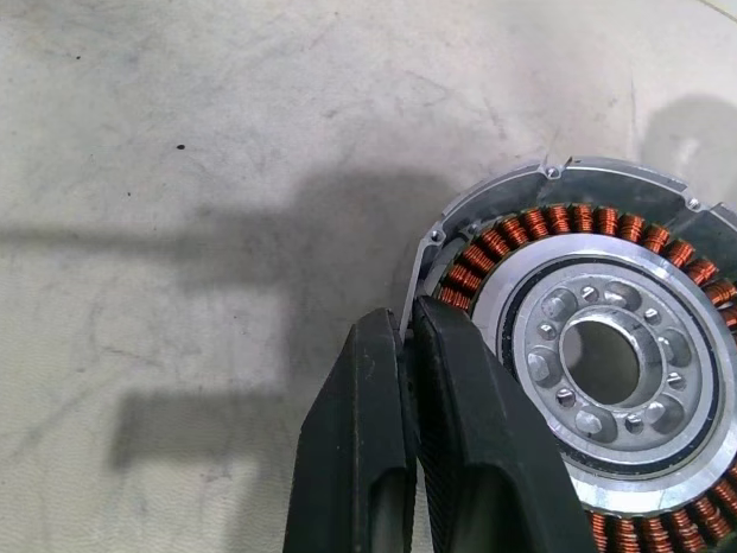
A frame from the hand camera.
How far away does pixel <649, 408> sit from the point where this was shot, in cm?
Pixel <649, 408> appears at a camera distance of 9.9 centimeters.
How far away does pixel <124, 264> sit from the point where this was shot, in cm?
Pixel <124, 264> appears at a camera distance of 12.3 centimeters.
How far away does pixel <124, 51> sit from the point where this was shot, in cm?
Pixel <124, 51> appears at a camera distance of 15.5 centimeters.
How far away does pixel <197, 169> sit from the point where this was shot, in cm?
Pixel <197, 169> appears at a camera distance of 14.0 centimeters.
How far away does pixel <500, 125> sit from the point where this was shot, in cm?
Pixel <500, 125> appears at a camera distance of 17.2 centimeters.
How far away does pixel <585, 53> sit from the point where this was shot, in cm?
Pixel <585, 53> appears at a camera distance of 20.0 centimeters.
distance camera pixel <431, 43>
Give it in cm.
Measured from the camera, pixel <431, 43> is 18.5 centimeters away.
